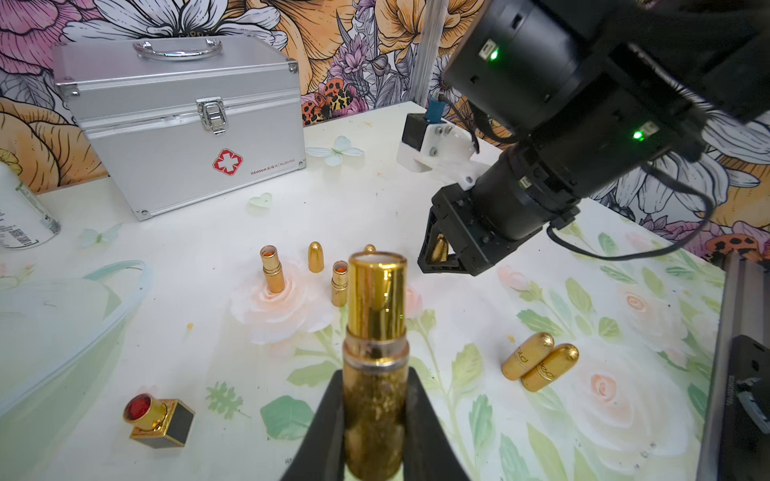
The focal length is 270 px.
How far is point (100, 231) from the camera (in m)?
0.351
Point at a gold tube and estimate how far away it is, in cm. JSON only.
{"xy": [530, 353], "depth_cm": 24.8}
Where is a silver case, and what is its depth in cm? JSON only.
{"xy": [140, 101], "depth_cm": 30.0}
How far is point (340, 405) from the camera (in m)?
0.071
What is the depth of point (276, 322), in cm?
29.6
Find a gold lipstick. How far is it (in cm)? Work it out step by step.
Pixel: (375, 351)
Endpoints: (343, 365), (407, 367)
Apparent span = sqrt((407 - 343)^2 + (367 - 365)^2) = 64 px
True span ≈ 1.7 cm
Depth = focal length * true span / apparent span = 270 * 1.7 / 64 = 7.2 cm
